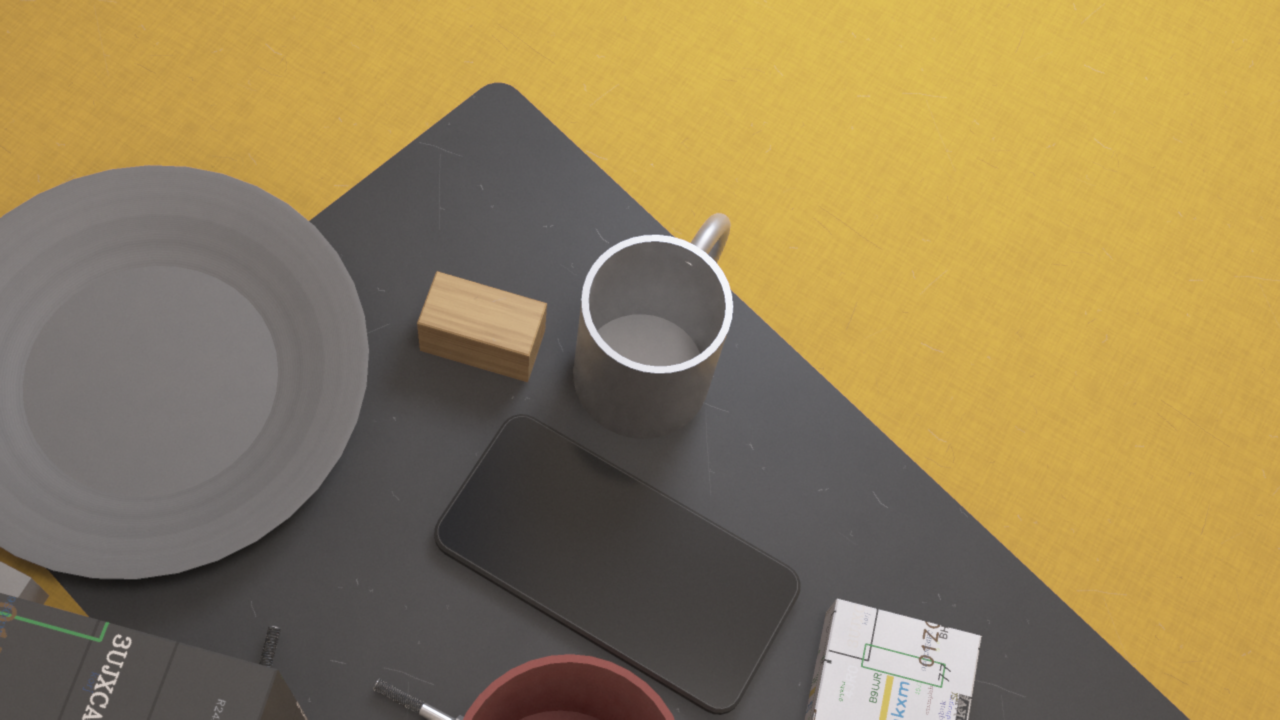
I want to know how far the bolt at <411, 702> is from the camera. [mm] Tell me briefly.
709 millimetres or so.

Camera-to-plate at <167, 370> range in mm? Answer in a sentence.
That's 762 millimetres.

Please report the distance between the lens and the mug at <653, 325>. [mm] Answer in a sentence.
The depth is 792 millimetres.

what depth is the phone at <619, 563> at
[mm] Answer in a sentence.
I'd say 739 millimetres.

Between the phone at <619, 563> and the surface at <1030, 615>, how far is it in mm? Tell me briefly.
Roughly 195 millimetres.

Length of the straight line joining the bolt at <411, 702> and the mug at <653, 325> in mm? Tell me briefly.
Estimated: 216 millimetres.

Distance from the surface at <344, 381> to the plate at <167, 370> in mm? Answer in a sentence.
I'd say 87 millimetres.

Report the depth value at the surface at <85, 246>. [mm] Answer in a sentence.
It's roughly 776 millimetres from the lens.

